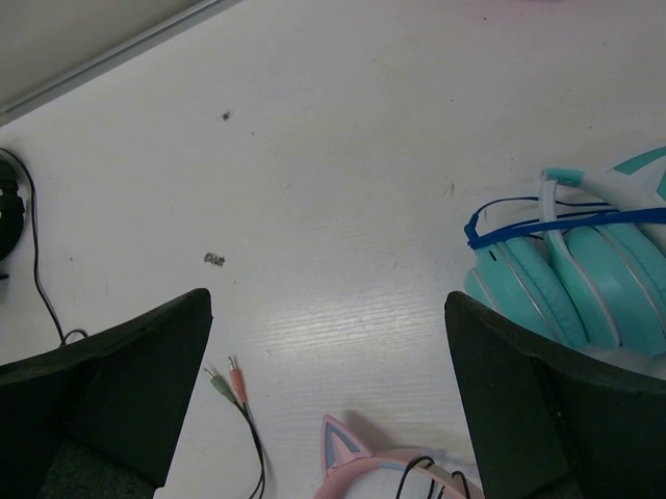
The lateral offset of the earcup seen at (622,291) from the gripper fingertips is 16.5 centimetres to the right.
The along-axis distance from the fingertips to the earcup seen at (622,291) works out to 4.8 centimetres.
